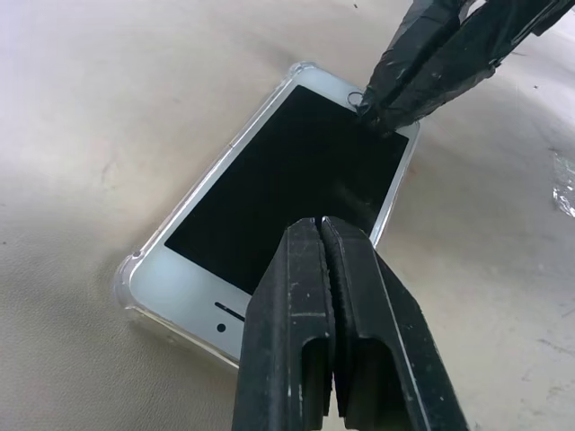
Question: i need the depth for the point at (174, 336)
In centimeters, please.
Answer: 9.3

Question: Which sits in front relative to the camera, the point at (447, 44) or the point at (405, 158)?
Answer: point at (447, 44)

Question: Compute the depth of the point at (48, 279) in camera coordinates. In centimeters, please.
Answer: 9.6

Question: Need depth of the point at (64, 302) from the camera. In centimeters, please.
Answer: 9.4

